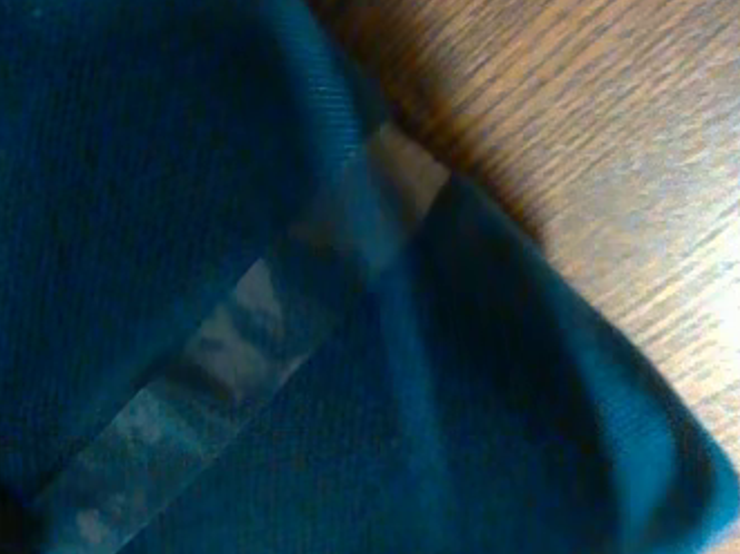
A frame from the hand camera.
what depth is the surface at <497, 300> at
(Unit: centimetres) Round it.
About 13 centimetres.
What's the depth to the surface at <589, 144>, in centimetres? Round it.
The surface at <589, 144> sits about 13 centimetres away.
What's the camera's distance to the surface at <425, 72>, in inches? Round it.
5 inches or so.
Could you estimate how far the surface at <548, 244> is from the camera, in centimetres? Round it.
Roughly 13 centimetres.
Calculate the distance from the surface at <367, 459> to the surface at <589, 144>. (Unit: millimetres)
They're about 67 millimetres apart.
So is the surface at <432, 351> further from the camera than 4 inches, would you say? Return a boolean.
true
